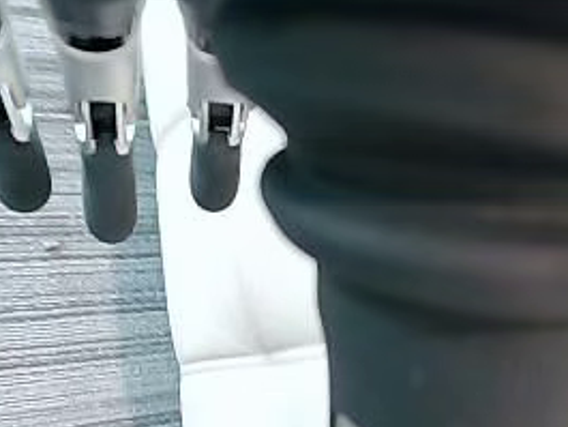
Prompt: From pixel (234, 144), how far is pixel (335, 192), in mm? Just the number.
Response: 99

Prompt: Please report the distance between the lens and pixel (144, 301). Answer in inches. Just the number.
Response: 25.2

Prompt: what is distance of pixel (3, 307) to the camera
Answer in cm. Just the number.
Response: 57.3

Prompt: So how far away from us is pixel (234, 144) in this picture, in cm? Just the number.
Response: 16.5

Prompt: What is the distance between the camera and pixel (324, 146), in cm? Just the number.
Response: 6.6

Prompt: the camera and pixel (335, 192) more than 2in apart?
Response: yep

